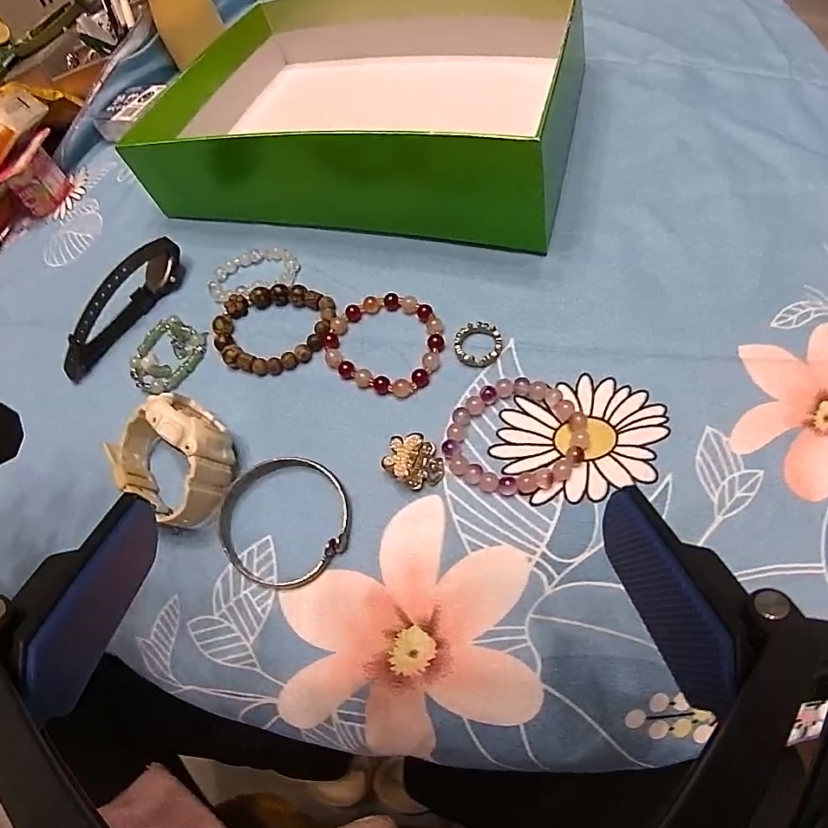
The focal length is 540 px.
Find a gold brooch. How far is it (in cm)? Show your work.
Location: (414, 459)
Edges: (390, 439), (435, 484)
Size in the image = √((435 − 390)² + (484 − 439)²) = 64 px
True size ≈ 2.7 cm
Distance = focal length × true size / size in the image = 540 × 2.7 / 64 = 22.8 cm
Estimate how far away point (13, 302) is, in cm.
38.0
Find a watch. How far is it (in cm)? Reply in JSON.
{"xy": [172, 420], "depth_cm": 21.8}
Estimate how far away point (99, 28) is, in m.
0.498
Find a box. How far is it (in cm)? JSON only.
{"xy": [399, 107], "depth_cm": 36.0}
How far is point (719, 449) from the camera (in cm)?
18.9
